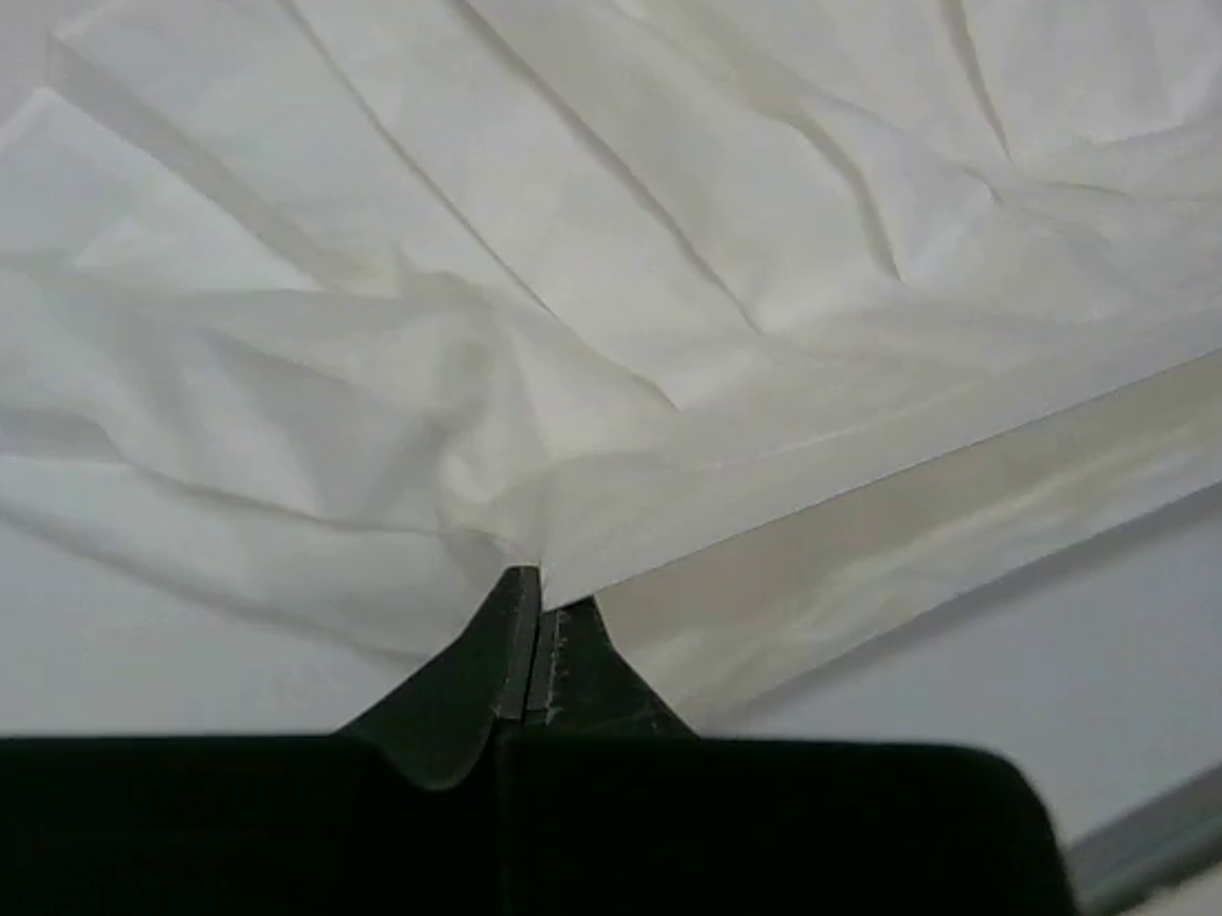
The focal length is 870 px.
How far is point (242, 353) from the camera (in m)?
0.29
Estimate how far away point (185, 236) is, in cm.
29.8
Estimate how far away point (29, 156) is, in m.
0.29
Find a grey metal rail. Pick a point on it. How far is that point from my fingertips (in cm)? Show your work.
Where the fingertips would meet: pixel (546, 592), depth ≈ 14.9 cm
Grey metal rail: pixel (1192, 830), depth ≈ 33.6 cm
Ahead = object depth - fingertip depth = 33.6 - 14.9 = 18.7 cm
Right of the fingertips ≈ 24.5 cm
Down from the fingertips ≈ 11.4 cm
Total distance = sqrt(ahead^2 + right^2 + down^2) = sqrt(18.7^2 + 24.5^2 + 11.4^2) = 32.9 cm
